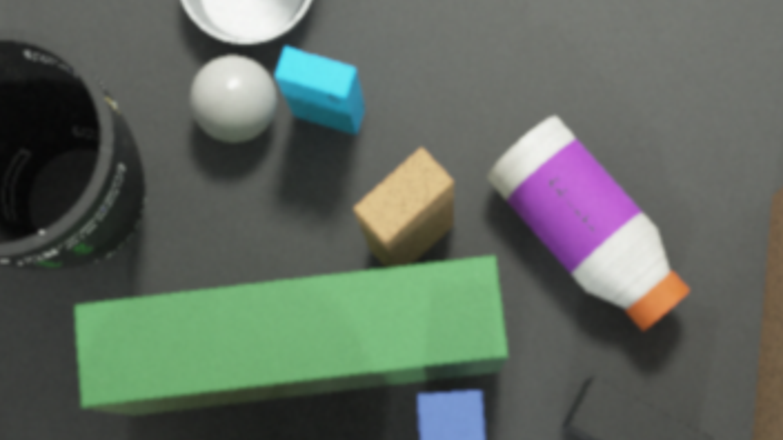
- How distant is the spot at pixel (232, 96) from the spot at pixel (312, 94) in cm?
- 5 cm
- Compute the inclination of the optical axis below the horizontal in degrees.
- 80 degrees
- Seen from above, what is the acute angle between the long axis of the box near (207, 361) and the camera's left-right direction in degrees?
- 6 degrees
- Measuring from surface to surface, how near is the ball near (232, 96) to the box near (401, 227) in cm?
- 8 cm
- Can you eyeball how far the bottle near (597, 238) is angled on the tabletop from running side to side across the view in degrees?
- 50 degrees
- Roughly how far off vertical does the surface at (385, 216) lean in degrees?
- 89 degrees
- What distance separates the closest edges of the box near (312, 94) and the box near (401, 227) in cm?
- 5 cm
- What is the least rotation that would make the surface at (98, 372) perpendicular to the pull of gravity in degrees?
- 0 degrees
